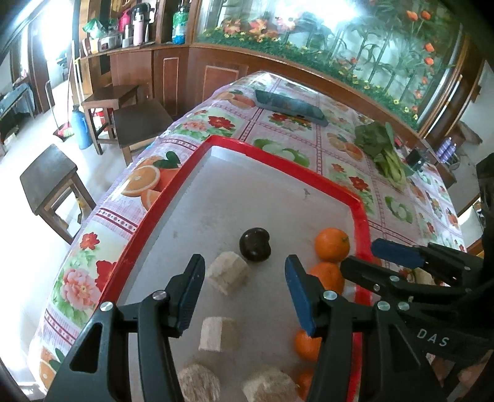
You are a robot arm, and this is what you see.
Sharing only one half of the picture, left or right, which half would mostly leave out the orange at pixel <332, 243>?
left

For a vector drawn from the dark fruit at pixel <254, 242> to the orange at pixel <332, 243> in image coordinates, does its horizontal component point left or right?
right

